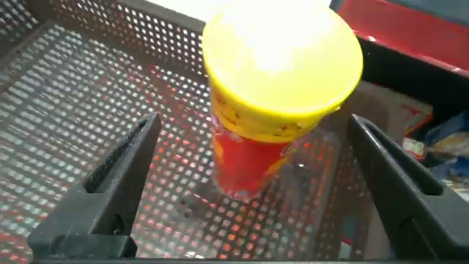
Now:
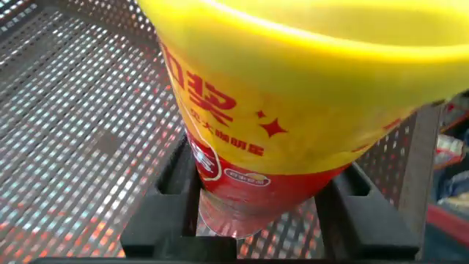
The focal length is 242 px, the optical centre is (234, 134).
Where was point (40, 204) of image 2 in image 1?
hidden
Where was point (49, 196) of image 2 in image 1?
hidden
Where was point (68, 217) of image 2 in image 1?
hidden
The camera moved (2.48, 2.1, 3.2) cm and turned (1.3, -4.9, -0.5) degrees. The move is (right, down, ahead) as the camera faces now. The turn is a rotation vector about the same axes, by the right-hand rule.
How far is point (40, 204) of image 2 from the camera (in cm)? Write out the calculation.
In image 1: hidden, so can't triangulate
Depth ≈ 22.7 cm
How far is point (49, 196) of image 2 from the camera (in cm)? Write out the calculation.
In image 1: hidden, so can't triangulate
Depth ≈ 23.0 cm
